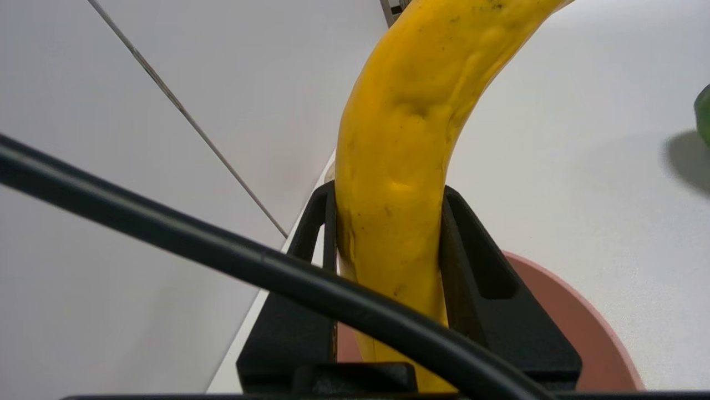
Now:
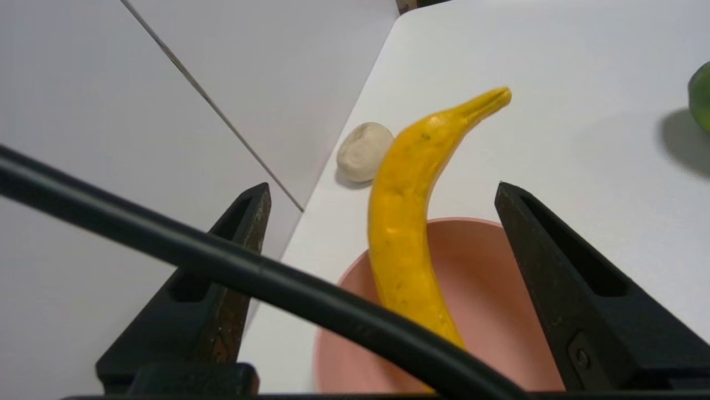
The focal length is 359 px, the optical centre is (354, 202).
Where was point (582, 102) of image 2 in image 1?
[581, 123]
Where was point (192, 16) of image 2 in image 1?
[170, 25]
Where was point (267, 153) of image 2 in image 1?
[248, 173]
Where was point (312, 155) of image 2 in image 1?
[298, 178]
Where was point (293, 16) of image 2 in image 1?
[281, 34]
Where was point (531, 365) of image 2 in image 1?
out of view
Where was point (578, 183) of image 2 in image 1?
[583, 206]
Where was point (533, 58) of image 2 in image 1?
[528, 81]
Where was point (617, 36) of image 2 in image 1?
[612, 59]
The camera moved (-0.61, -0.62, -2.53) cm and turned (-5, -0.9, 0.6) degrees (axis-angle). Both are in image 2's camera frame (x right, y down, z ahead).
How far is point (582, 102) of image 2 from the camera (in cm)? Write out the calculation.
Same point in image 1: (581, 123)
Lens distortion: small
With the camera's turn undone = (581, 123) rotated by (5, 0.9, -0.6) degrees = (594, 86)
Parallax in y = 86 − 102 = -16 px
Pixels from centre = 86 − 202 = -116 px
Depth = (focal length × move down − pixels from centre × move ahead) / parallax = (359 × (-0.62) − (-116) × (-2.53)) / (-16) = (-222.58 − 293.48) / (-16) = -516.06 / (-16) = 32.3 cm
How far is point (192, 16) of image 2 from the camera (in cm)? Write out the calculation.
Same point in image 1: (170, 25)
Lens distortion: small
With the camera's turn undone = (170, 25) rotated by (5, 0.9, -0.6) degrees = (166, -12)
Parallax in y = -12 − 16 = -28 px
Pixels from centre = -12 − 202 = -214 px
Depth = (focal length × move down − pixels from centre × move ahead) / parallax = (359 × (-0.62) − (-214) × (-2.53)) / (-28) = (-222.58 − 541.42) / (-28) = -764 / (-28) = 27.3 cm
